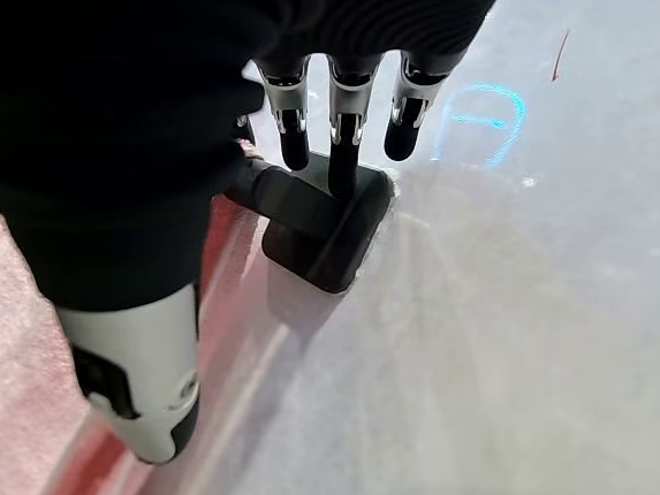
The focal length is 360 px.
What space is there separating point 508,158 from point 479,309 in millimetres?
81

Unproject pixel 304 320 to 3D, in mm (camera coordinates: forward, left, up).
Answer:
(224, 16, -46)

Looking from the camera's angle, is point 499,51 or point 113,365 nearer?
point 113,365

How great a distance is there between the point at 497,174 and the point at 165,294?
0.181 metres

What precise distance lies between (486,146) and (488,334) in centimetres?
10.1

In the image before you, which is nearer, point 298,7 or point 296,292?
point 298,7

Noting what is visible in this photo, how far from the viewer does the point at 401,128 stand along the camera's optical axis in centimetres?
16.5

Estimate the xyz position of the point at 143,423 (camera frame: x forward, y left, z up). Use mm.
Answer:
(77, 41, -38)

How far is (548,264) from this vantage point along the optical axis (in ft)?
0.564

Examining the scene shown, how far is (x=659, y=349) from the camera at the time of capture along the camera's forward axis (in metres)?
0.143

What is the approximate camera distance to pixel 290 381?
0.218 metres

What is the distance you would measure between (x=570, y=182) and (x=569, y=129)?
0.093 ft

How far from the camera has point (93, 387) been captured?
2.80 inches

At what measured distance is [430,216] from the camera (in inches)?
8.15

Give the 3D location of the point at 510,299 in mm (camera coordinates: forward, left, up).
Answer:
(176, -86, -25)

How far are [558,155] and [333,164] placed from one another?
11.1 cm

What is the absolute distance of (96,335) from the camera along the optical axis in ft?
0.213

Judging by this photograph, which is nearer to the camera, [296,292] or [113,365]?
[113,365]

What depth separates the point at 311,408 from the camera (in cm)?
20.7

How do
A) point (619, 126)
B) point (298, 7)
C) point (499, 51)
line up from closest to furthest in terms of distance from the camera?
point (298, 7) < point (619, 126) < point (499, 51)

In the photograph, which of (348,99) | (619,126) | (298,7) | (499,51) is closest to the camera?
(298,7)

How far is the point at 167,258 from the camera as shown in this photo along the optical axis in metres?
0.063

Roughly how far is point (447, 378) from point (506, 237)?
0.249 ft
